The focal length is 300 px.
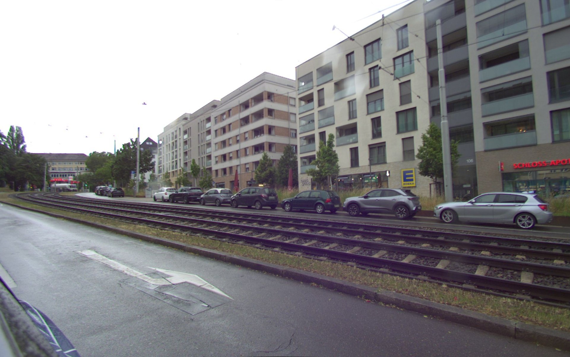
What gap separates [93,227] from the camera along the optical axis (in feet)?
34.4

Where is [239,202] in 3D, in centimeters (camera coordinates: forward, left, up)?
(2228, 308, -185)

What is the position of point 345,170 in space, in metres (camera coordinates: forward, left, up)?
(36.61, -7.99, 0.81)

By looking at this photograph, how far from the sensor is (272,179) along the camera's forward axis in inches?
1481

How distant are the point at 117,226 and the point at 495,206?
48.0 feet

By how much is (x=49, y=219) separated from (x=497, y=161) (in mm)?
30302

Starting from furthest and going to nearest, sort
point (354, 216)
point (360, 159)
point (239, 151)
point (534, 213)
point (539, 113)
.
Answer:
point (239, 151) → point (360, 159) → point (539, 113) → point (354, 216) → point (534, 213)

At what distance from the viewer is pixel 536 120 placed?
22.3 meters

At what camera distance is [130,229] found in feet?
30.8

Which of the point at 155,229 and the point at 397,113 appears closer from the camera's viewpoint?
the point at 155,229

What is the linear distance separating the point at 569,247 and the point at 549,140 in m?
19.7

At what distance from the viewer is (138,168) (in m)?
47.4

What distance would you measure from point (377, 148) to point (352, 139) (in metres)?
3.45

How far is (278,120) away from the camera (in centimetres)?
5232

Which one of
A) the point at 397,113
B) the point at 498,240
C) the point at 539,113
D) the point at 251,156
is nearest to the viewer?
the point at 498,240

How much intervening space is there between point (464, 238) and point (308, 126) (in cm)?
3422

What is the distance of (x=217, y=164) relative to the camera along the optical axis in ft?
212

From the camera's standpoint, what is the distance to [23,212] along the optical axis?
58.0ft

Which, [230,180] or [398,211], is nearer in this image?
[398,211]

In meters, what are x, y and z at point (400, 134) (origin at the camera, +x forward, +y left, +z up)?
(30.86, -12.45, 4.32)

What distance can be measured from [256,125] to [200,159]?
82.5 ft

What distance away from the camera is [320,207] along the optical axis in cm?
1787

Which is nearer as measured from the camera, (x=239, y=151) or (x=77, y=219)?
(x=77, y=219)
